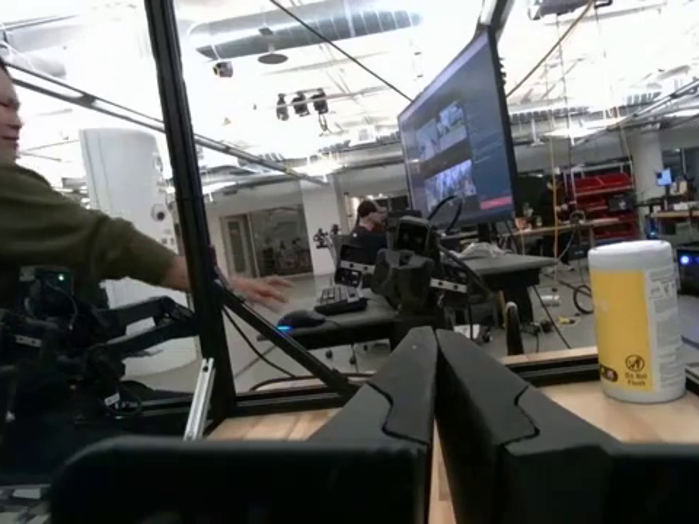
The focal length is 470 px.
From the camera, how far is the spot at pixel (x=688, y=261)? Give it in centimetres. 402.5
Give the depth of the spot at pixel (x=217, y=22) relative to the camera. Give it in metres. 3.482
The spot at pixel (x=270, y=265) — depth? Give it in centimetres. 515.2
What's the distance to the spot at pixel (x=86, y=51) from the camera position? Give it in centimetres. 344.3
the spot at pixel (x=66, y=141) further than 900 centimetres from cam no
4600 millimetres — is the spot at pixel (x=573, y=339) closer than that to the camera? yes
